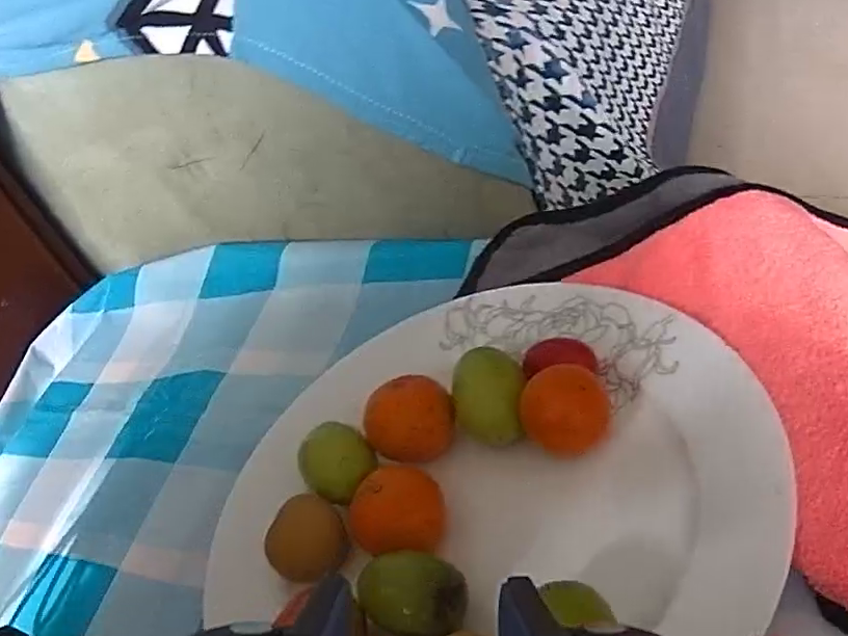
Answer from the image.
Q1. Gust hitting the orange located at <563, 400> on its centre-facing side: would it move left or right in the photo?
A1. Right

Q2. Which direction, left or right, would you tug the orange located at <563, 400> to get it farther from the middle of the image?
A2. Right

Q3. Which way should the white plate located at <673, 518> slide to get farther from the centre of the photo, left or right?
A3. Right

